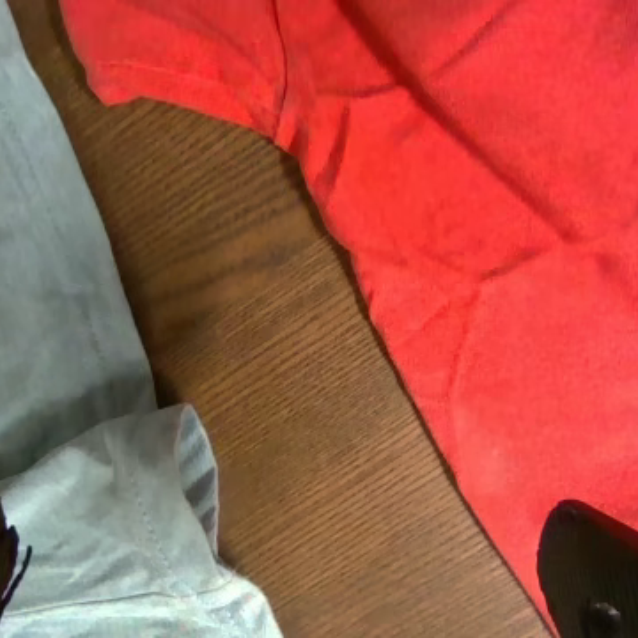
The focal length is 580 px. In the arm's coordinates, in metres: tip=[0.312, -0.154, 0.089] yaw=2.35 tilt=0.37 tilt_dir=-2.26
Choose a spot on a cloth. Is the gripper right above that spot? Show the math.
Cloth: pixel (573, 156)
Spot straight below the gripper: (287, 405)
Gap right in the image ≈ 0.085 m
Gap up in the image ≈ 0.079 m
Image right, in the arm's axes = (cos(yaw), sin(yaw)) = (cos(2.35), sin(2.35)) = (-0.703, 0.711)
Image up, in the arm's axes = (-sin(yaw), cos(yaw)) = (-0.711, -0.703)
Move = gap right × image right + gap up × image up = 0.085 × (-0.703, 0.711) + 0.079 × (-0.711, -0.703) = (-0.116, 0.005) m
Target = tip + move = (0.312, -0.154) + (-0.116, 0.005) = (0.196, -0.149) m
Length of the move = √((-0.116)² + 0.005²) = 0.116 m
Lined up (within 0.02 m)? 0.116 ≥ 0.02, so no
